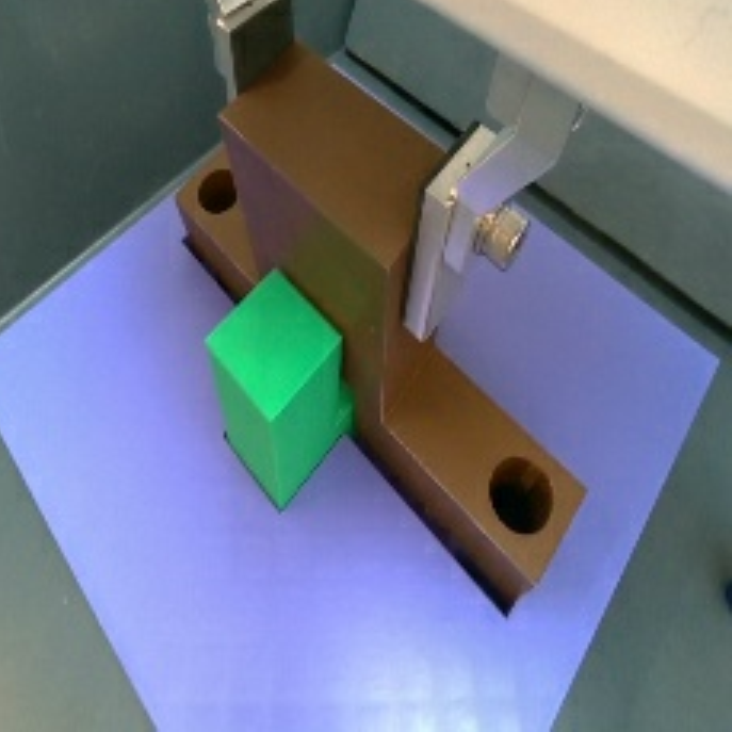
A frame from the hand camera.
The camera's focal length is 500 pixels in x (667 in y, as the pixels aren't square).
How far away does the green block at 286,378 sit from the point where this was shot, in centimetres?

Maybe 14.7 cm.

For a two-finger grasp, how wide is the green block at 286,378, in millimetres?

58 mm, roughly.

